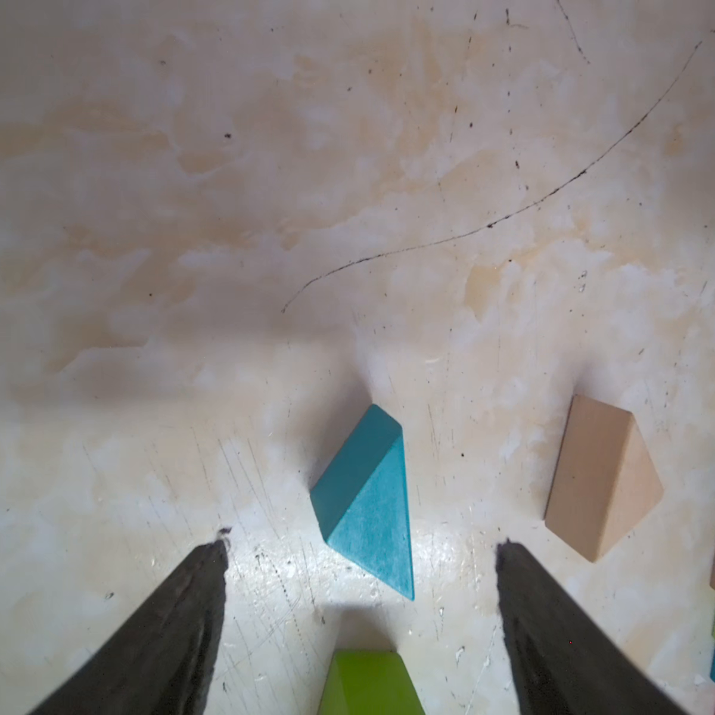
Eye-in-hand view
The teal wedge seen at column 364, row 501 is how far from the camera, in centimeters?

About 12.3 centimeters.

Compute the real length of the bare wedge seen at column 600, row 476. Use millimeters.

About 58 millimeters.

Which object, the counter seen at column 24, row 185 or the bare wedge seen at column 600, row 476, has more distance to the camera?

The bare wedge.

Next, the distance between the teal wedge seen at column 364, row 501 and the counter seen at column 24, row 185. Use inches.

About 5.1 inches.

